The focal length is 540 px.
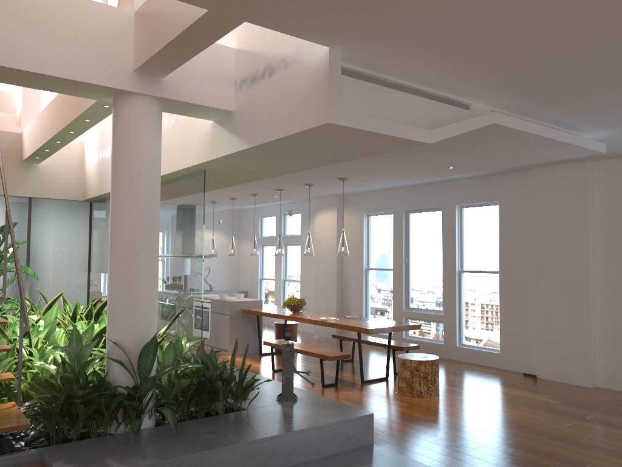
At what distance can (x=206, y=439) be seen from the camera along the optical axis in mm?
3314

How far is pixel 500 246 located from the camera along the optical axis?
7553 mm

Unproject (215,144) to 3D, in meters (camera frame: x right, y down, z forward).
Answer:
(-0.75, -0.70, 4.23)

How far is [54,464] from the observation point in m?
2.88

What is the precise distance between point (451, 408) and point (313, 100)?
11.9 ft

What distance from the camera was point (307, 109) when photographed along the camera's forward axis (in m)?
3.27

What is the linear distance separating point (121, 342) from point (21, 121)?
4.87 m

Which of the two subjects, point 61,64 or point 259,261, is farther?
point 259,261

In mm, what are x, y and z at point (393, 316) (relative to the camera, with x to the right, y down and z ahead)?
(1407, 1407, 9138)

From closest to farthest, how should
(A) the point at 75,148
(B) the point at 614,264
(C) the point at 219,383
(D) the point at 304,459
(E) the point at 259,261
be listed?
1. (D) the point at 304,459
2. (C) the point at 219,383
3. (B) the point at 614,264
4. (A) the point at 75,148
5. (E) the point at 259,261

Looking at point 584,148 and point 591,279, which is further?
point 591,279

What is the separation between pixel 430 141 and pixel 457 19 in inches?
39.7

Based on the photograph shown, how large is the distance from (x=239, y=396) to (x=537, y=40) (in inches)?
119

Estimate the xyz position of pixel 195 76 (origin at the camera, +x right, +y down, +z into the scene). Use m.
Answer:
(-0.82, -1.11, 3.82)

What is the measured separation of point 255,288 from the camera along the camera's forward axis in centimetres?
1276

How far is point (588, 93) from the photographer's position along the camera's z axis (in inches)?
155

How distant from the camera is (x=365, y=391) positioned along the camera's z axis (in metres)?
6.11

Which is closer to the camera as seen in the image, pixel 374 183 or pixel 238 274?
pixel 374 183

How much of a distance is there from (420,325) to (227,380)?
3320mm

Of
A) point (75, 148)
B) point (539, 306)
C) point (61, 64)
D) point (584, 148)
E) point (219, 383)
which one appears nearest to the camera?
point (61, 64)

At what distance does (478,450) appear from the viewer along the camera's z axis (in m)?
4.22

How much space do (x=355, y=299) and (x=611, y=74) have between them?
688 centimetres

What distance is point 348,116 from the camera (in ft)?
10.5
